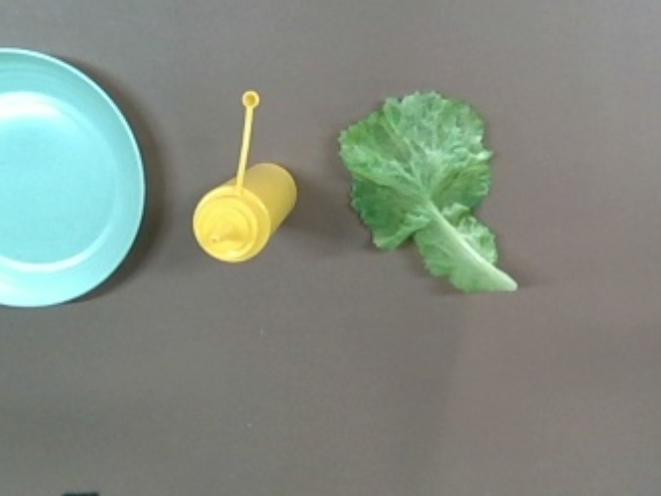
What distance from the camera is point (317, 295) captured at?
2.074 ft

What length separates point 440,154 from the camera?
58.5 cm

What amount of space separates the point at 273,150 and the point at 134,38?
136 mm

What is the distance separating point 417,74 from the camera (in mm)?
590

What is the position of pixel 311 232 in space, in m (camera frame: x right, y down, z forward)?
(-0.014, -0.013, 0.622)

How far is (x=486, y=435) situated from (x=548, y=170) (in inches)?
8.99

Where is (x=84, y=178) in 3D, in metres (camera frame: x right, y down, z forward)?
(-0.192, -0.055, 0.619)

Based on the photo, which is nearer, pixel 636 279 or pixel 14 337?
pixel 636 279

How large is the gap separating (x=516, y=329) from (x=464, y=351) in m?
0.046

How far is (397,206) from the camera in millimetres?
598

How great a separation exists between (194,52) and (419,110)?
0.179 m

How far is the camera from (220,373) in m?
0.653

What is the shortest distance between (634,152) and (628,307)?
0.127 metres

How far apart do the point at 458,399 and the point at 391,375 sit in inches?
2.38

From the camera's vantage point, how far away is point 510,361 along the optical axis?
63.1cm

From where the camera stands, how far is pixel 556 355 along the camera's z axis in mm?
627

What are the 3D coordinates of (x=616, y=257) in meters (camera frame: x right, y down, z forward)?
(0.231, 0.008, 0.606)

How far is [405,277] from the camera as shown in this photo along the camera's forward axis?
623 millimetres

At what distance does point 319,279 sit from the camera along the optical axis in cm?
62.9

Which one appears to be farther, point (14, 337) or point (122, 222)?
point (14, 337)

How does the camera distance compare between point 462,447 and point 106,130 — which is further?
point 462,447
